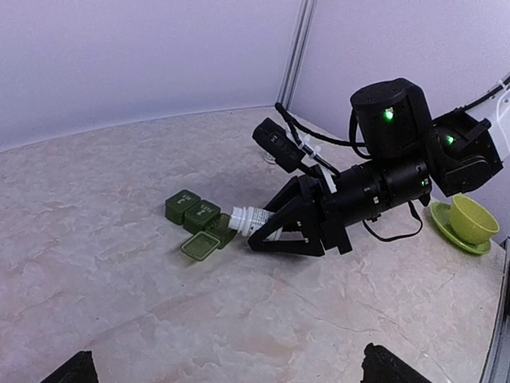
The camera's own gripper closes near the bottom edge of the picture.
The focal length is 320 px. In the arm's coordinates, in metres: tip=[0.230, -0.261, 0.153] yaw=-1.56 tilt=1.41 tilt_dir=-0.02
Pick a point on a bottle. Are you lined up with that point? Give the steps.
Bottle: pixel (249, 218)
Going straight down, the gripper lands: below the picture
Gap right in the picture ≈ 0.042 m
Gap up in the picture ≈ 0.224 m
Picture right, in the arm's axes = (cos(yaw), sin(yaw)) = (cos(-1.56), sin(-1.56)) = (0.011, -1.000)
Picture up, in the arm's axes = (-sin(yaw), cos(yaw)) = (1.000, 0.011)
Move = gap right × picture right + gap up × picture up = 0.042 × (0.011, -1.000) + 0.224 × (1.000, 0.011) = (0.224, -0.040) m
Target = tip + move = (0.230, -0.261) + (0.224, -0.040) = (0.454, -0.301) m
Distance to move = √(0.224² + (-0.040)²) = 0.228 m
Lined up (within 0.02 m)? 0.228 ≥ 0.02, so no
